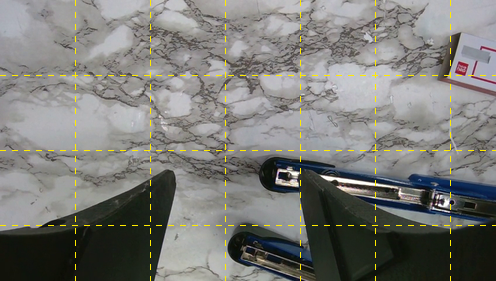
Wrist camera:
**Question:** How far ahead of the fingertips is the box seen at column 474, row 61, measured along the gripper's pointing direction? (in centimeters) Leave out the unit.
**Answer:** 10.4

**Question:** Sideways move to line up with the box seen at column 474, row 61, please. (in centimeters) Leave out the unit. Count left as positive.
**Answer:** -19.6

